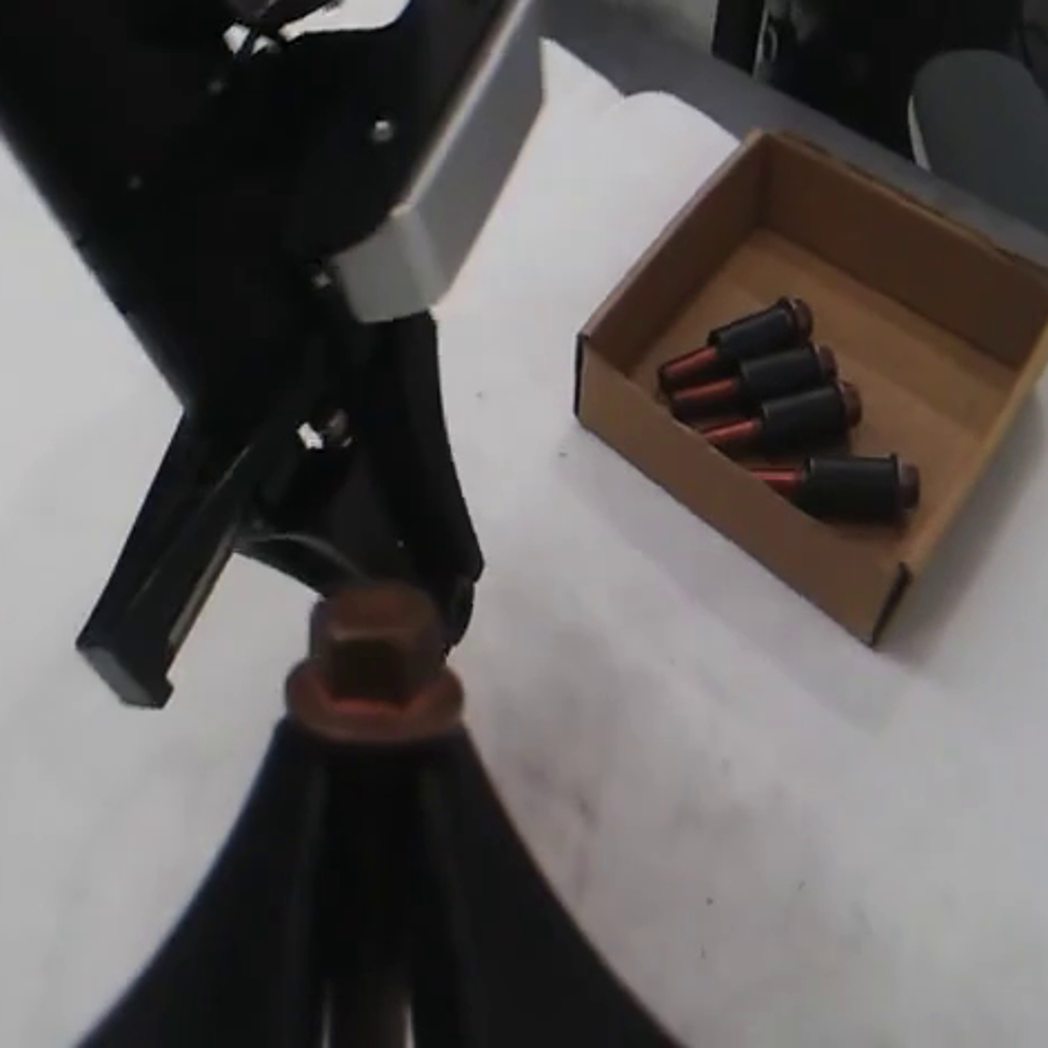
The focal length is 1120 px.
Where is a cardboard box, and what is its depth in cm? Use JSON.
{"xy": [944, 325], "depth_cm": 47.6}
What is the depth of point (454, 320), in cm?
52.8
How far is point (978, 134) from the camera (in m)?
0.606
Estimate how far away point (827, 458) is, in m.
0.412
